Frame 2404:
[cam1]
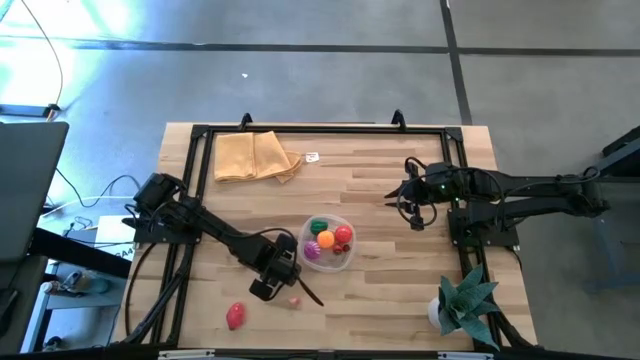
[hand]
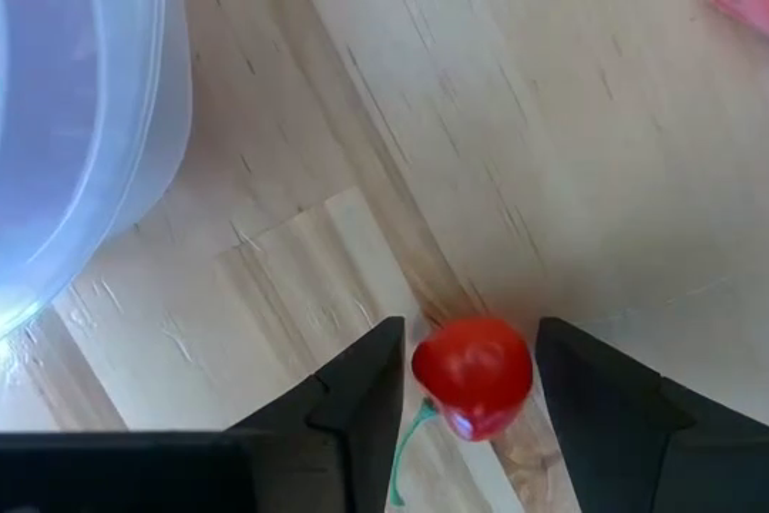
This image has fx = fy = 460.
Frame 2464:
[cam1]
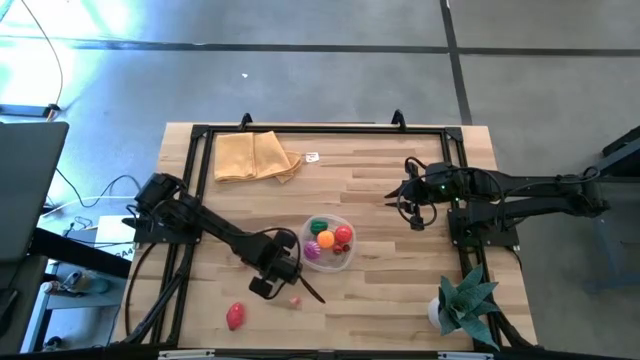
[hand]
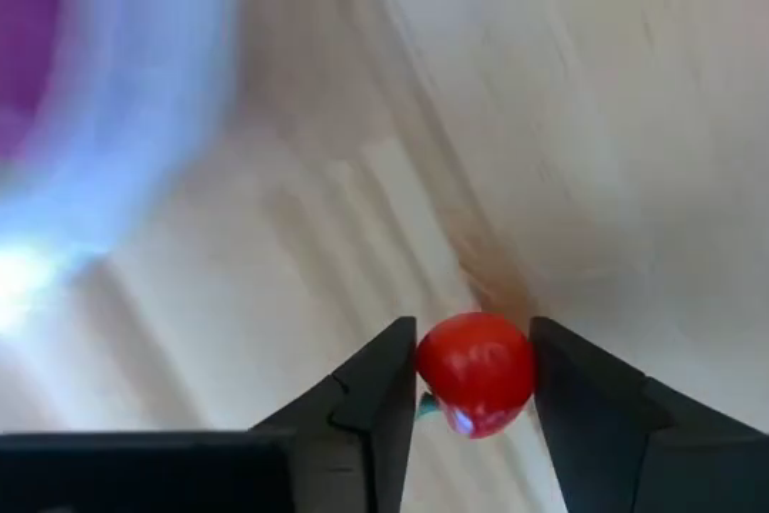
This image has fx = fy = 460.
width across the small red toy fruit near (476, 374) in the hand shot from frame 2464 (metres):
0.022
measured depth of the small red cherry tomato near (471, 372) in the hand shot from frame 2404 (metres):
0.093
